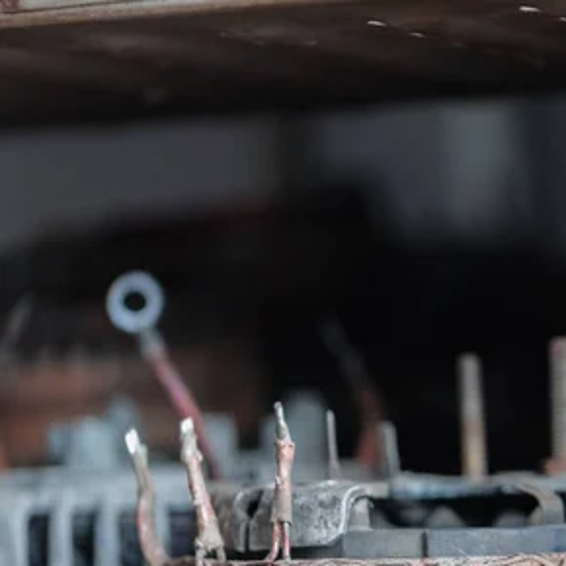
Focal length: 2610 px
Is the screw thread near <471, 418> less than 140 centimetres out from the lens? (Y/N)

Y.

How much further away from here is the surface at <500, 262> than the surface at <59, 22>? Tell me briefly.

By about 25.0 centimetres.

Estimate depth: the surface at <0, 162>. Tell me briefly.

Approximately 92.3 centimetres.

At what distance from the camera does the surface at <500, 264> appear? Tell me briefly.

About 89.7 centimetres from the camera.

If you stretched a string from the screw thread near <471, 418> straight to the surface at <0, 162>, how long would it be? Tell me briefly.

Approximately 26.1 centimetres.

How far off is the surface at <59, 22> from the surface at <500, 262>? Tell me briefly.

Around 27.4 centimetres, point to point.

